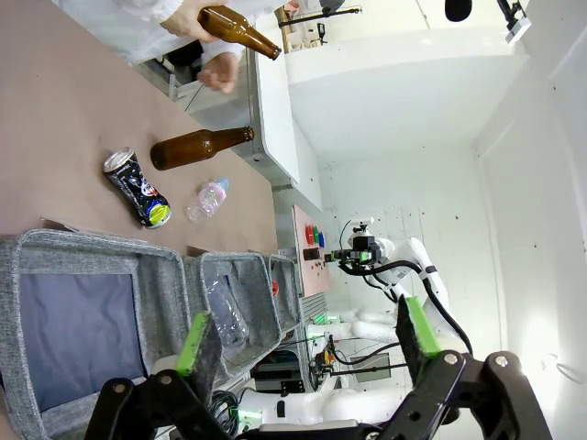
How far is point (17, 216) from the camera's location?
10.96 inches

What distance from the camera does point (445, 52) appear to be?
1.756 meters

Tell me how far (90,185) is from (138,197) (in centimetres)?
8.0

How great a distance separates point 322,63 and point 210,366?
2143mm

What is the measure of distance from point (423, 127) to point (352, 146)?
28.95 inches

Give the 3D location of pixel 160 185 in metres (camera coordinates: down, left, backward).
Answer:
(-0.073, 0.245, -0.579)

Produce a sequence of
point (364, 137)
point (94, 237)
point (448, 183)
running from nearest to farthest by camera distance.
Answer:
point (94, 237) < point (364, 137) < point (448, 183)

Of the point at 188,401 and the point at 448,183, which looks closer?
the point at 188,401

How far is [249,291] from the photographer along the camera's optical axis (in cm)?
80.0

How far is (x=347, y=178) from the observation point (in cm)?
374.5

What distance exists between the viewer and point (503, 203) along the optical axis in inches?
109.55

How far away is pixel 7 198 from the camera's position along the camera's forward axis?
0.870 ft

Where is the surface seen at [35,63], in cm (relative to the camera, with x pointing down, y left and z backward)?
(-20.7, 33.1, -29.6)

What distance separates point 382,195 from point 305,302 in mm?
1894

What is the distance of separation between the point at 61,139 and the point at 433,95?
98.23 inches

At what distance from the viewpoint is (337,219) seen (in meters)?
3.744

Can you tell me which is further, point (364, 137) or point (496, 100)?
point (364, 137)

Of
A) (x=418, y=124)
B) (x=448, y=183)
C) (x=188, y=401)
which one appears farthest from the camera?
(x=448, y=183)

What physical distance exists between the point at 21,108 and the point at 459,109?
2.887m

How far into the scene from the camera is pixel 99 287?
38.9cm

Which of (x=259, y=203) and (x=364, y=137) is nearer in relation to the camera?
(x=259, y=203)

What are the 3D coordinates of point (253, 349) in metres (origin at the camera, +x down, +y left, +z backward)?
(0.285, 0.091, -0.721)

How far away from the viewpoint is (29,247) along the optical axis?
0.281 meters
